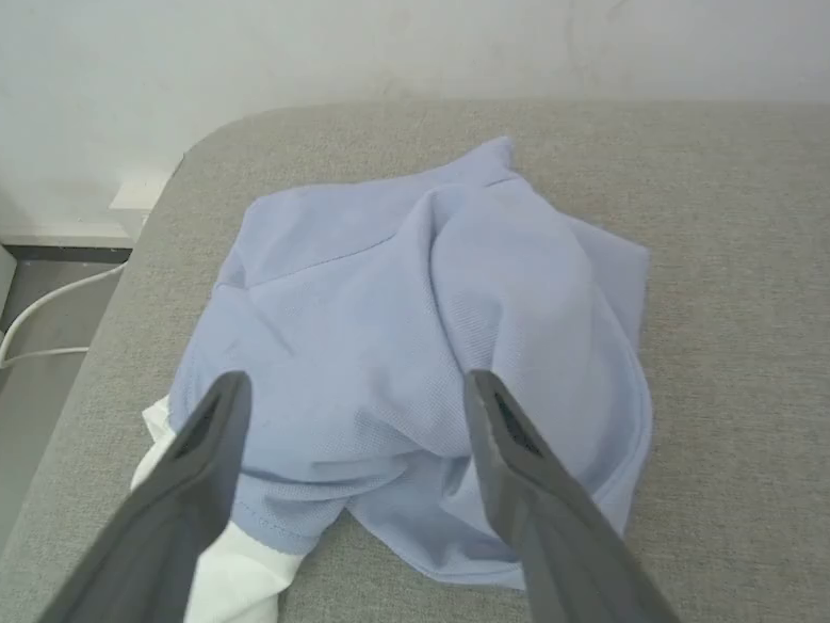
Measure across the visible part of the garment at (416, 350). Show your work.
Real span ≈ 20.2 cm
Edge pixels: (202, 317), (646, 386)
Apparent span = √((646 − 202)² + (386 − 317)²) = 449 px
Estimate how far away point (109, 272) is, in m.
0.873
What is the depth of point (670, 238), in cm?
28.7
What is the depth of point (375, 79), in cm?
51.9
